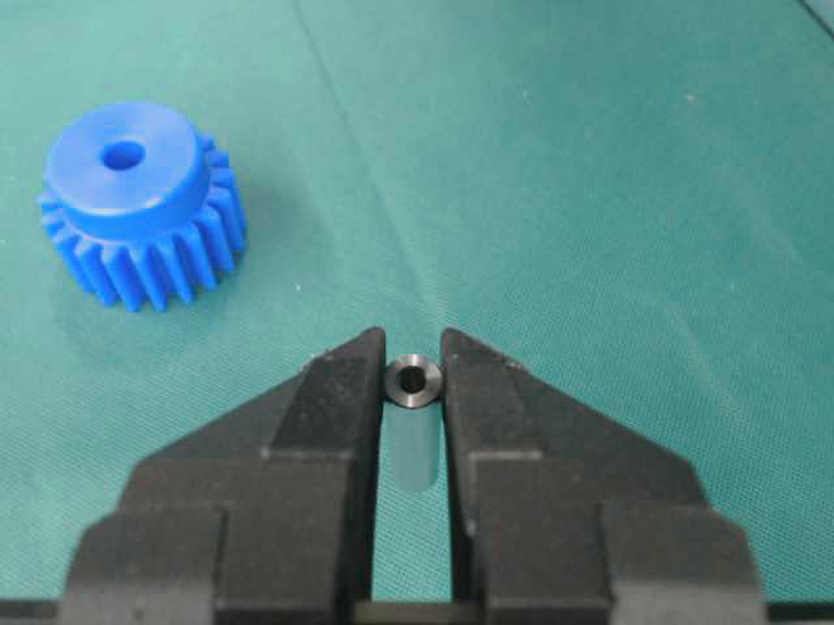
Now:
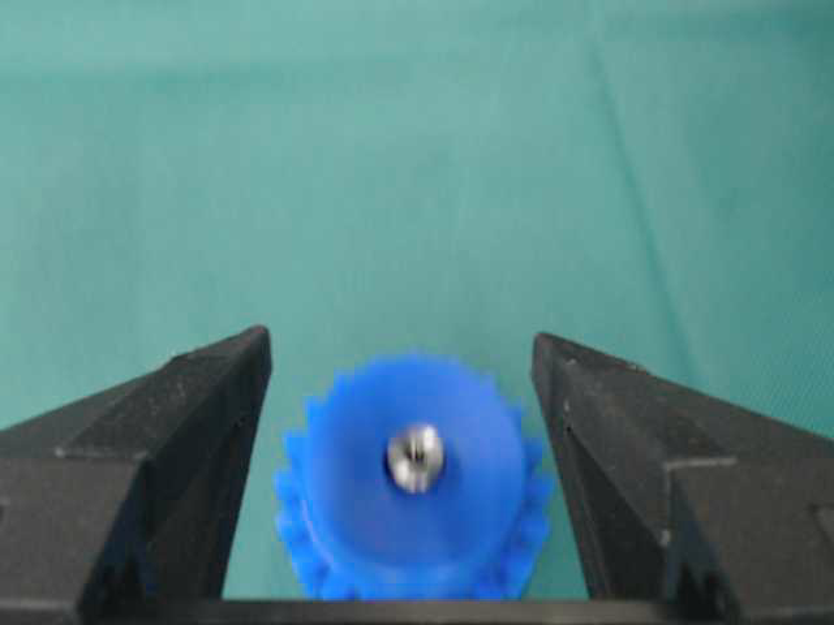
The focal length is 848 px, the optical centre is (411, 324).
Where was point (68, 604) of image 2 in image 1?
on the gripper
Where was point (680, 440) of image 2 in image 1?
on the gripper
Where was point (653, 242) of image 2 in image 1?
[325, 55]
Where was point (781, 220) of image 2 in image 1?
[415, 29]
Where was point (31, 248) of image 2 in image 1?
out of view
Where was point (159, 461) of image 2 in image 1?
on the gripper
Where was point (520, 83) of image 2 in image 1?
out of view
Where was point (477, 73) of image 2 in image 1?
out of view
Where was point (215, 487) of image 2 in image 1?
on the gripper
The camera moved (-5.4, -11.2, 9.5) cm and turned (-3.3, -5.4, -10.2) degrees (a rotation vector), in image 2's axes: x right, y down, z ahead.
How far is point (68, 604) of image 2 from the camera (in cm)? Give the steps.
Match in image 1: it moves with the camera, so can't triangulate
Estimated depth ≈ 7.9 cm
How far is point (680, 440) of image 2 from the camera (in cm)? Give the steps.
Match in image 1: it moves with the camera, so can't triangulate
Estimated depth ≈ 10.3 cm
